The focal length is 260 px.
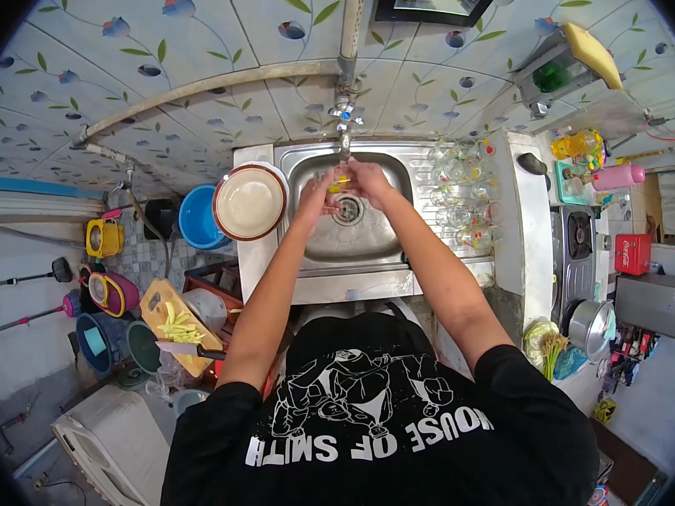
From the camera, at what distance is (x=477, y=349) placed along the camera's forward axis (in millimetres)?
273

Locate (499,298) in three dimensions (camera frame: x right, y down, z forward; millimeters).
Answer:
(537, 151, 728)

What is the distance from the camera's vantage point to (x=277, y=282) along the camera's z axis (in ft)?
1.40

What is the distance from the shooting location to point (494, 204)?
2.304 feet

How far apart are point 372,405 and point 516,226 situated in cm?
62.9

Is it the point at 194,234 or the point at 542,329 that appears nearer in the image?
the point at 542,329

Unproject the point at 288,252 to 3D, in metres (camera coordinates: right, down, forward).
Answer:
(-0.088, -0.001, 0.459)

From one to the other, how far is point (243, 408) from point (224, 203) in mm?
558

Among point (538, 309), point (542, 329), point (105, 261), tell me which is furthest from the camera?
point (105, 261)

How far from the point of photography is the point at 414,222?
0.42 metres

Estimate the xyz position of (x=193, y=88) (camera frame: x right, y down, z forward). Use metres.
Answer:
(-0.255, -0.288, 0.333)

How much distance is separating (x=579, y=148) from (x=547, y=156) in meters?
0.18

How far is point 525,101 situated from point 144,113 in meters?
0.77

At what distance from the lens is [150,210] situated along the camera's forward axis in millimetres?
1312

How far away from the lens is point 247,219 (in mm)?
668

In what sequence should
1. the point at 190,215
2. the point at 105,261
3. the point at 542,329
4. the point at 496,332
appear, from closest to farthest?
the point at 496,332 < the point at 542,329 < the point at 190,215 < the point at 105,261

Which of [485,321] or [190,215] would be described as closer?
[485,321]

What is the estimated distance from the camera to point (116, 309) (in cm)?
115.6

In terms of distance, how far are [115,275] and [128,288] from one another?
145mm

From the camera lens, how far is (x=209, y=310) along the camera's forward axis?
720 millimetres

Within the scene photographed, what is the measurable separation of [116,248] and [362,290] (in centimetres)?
170.1

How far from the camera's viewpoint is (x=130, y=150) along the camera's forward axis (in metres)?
0.54

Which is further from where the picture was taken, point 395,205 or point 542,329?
point 542,329
